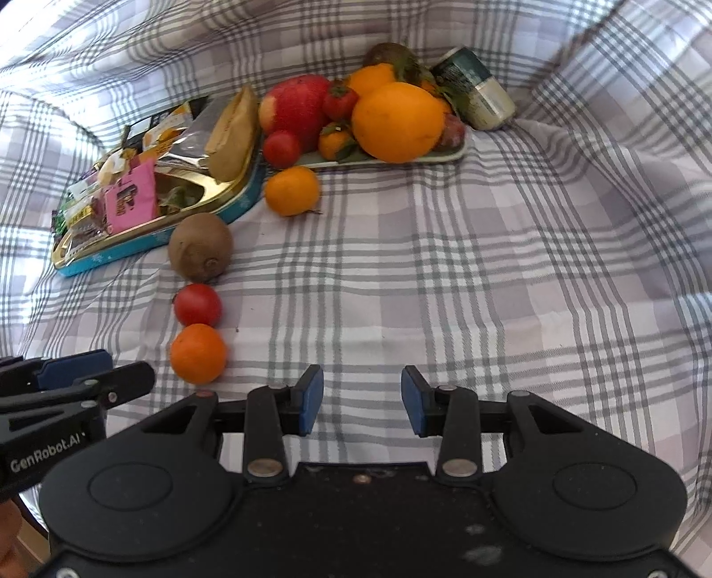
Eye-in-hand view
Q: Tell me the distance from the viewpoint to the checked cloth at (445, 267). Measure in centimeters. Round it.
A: 22
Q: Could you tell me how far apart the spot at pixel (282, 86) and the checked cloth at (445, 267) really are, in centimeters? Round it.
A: 22
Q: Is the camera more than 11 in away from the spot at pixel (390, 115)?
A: no
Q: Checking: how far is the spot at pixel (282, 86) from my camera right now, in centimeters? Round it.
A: 26
